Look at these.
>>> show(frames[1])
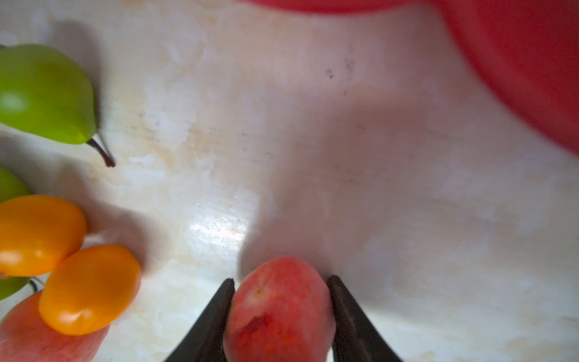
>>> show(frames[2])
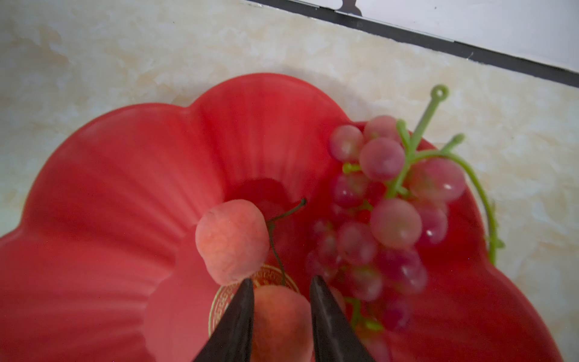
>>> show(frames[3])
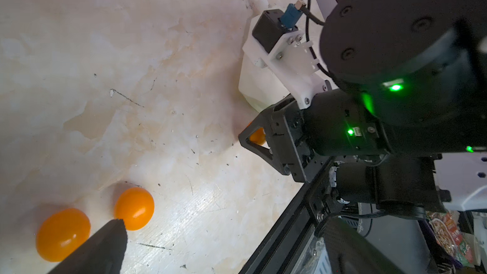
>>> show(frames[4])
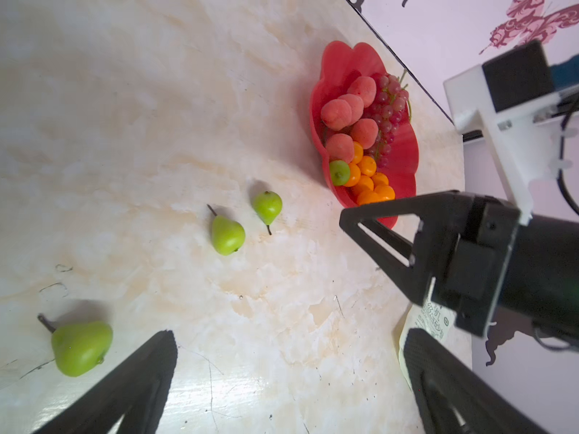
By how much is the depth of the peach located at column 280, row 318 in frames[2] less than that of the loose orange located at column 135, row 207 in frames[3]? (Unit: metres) 0.087 metres.
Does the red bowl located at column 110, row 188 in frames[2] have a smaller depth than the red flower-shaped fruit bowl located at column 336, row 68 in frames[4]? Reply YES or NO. YES.
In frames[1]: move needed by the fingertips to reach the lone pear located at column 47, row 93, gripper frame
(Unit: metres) Left 0.080 metres, up 0.079 metres and forward 0.013 metres.
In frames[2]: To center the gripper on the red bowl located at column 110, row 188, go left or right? Left.
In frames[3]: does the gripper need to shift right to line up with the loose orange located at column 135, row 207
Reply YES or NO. NO.
